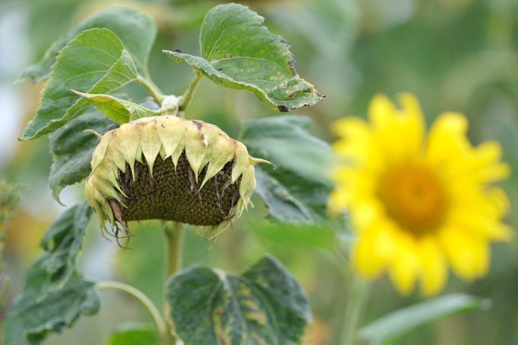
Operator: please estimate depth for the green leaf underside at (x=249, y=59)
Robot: About 91.9 cm from the camera.
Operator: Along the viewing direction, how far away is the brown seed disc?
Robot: Depth: 85.1 cm.
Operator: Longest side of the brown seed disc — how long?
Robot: Looks like 10.5 cm.
